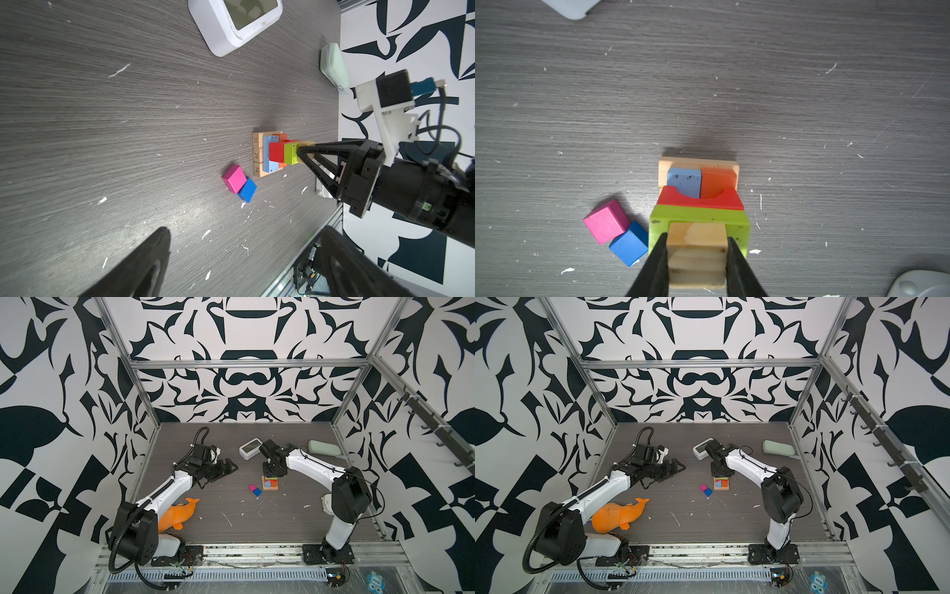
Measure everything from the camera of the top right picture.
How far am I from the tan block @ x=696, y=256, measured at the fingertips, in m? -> About 0.013 m from the tan block @ x=696, y=256.
